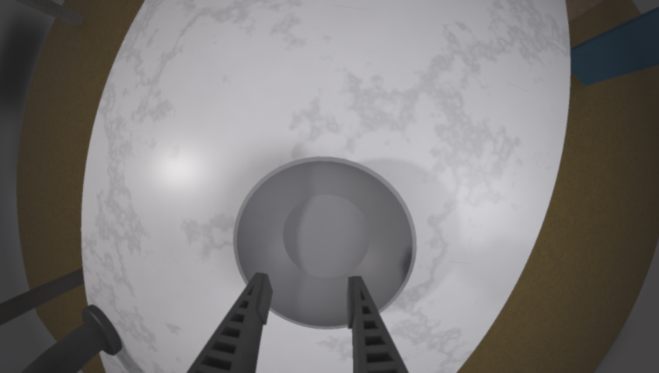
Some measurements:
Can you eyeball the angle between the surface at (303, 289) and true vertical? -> Approx. 45°
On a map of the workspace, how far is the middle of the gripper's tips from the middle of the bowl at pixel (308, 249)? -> Approx. 0.4 cm
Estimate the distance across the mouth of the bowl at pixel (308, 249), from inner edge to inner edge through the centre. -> Approx. 11.6 cm
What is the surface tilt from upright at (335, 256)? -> Approx. 90°
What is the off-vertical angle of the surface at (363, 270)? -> Approx. 50°
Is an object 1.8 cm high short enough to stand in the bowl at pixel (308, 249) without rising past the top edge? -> Yes
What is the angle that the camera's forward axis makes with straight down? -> Approx. 6°
